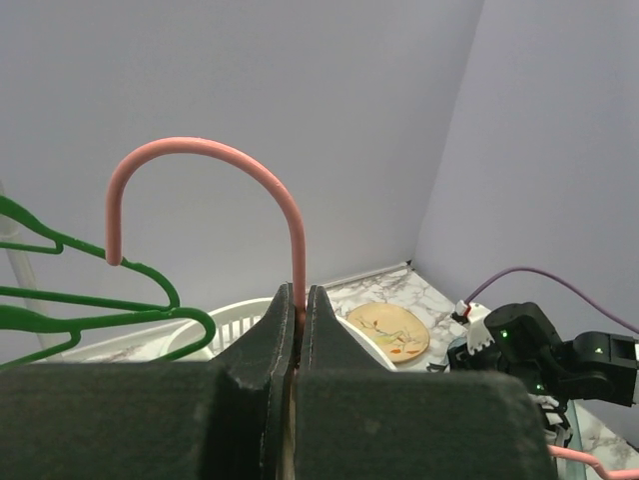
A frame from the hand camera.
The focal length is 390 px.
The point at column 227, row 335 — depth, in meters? 0.77 m
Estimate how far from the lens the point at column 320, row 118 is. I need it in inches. 34 in
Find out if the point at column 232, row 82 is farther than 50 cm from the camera yes
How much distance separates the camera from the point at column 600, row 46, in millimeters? 742 mm
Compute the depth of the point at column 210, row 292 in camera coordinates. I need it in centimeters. 94 cm
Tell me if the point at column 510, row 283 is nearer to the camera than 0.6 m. no
